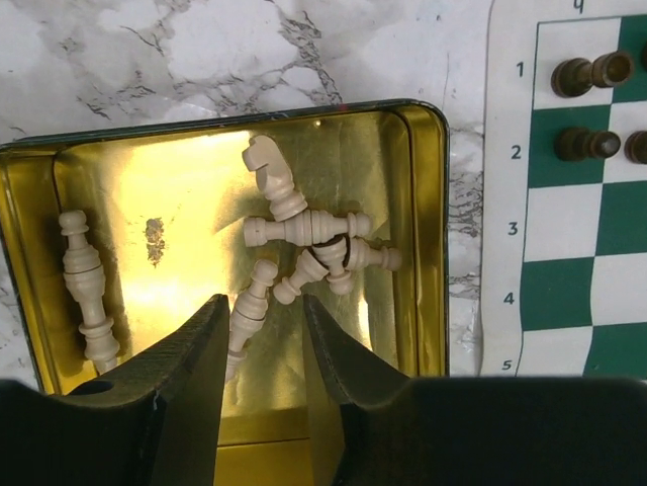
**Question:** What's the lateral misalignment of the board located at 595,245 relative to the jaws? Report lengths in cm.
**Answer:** right: 16.4 cm

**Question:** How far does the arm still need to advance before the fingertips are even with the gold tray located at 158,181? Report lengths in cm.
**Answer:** 7.6 cm

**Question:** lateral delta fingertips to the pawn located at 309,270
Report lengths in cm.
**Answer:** right: 1.9 cm

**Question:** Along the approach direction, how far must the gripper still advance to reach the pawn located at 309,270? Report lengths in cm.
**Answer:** 4.1 cm

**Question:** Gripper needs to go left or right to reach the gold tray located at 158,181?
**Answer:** left

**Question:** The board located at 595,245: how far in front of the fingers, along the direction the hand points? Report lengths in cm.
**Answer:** 5.9 cm

